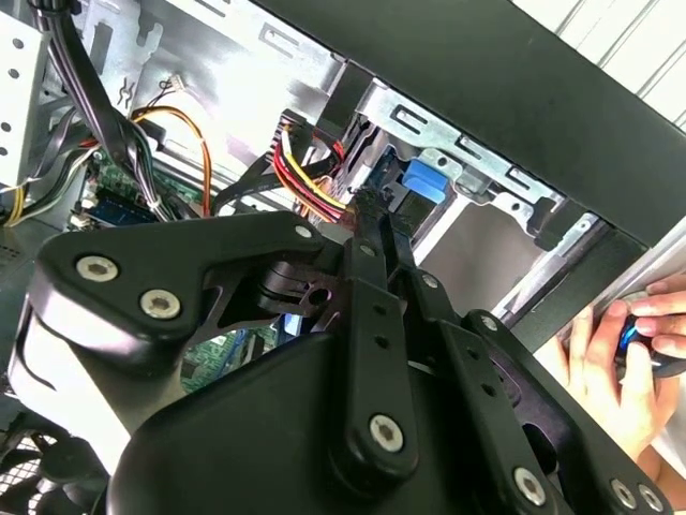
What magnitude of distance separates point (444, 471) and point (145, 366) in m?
0.052

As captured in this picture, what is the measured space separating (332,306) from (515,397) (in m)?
0.050

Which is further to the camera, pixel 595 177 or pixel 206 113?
pixel 206 113

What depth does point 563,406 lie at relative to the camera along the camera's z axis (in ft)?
0.311

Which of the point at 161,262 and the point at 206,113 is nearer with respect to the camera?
the point at 161,262

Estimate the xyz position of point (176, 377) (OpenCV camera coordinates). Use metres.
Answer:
(-0.028, 0.021, 0.073)

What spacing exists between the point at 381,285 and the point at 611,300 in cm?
36.5

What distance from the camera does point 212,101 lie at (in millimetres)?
297

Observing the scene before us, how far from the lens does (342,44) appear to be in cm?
12.4

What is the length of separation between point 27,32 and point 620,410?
0.472m

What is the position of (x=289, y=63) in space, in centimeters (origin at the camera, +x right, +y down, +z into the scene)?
(-1.6, -5.9, 13.0)

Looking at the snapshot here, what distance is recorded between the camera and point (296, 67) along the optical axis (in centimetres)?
13.0

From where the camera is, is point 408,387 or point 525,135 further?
point 525,135

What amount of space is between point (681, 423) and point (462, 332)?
0.645 meters

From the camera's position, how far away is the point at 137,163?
23.3 cm

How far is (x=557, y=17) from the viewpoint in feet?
0.888

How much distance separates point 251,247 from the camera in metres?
0.096

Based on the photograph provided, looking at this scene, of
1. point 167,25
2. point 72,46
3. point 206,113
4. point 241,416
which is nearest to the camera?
point 241,416

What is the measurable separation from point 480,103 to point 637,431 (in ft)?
1.291

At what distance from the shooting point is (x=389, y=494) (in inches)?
2.44

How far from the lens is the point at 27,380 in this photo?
77mm

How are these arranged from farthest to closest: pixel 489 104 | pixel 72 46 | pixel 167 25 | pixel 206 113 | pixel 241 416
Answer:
1. pixel 206 113
2. pixel 167 25
3. pixel 72 46
4. pixel 489 104
5. pixel 241 416

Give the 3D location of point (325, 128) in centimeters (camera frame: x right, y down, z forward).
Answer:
(-0.5, -4.2, 14.1)
